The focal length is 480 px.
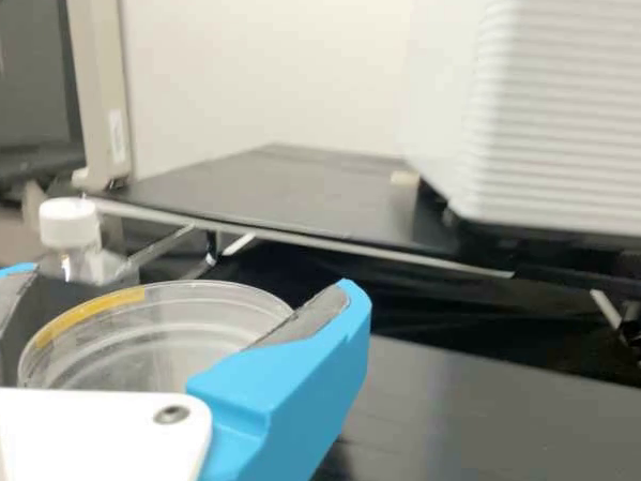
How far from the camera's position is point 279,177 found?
0.631 meters

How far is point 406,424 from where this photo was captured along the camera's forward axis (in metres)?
0.177

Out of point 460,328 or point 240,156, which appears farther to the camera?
point 240,156

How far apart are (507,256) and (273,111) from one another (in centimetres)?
87.0

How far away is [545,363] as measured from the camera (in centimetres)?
54.5

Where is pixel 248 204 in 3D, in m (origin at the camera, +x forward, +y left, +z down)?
(0.477, 0.071, -0.036)

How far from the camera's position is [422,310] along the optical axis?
669 mm

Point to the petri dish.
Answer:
(165, 354)

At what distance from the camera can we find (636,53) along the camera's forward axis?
26.6 cm

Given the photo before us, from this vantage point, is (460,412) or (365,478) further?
(460,412)

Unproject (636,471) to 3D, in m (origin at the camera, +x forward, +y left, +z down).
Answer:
(0.163, -0.108, 0.079)

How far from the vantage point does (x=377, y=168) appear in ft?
2.541

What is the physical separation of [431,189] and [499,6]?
352mm

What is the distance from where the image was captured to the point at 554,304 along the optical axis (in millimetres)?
699

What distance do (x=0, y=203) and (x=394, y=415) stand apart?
50.1 centimetres

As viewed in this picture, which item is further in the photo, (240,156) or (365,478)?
(240,156)

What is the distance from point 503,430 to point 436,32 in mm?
376

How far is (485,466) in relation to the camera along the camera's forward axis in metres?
0.161
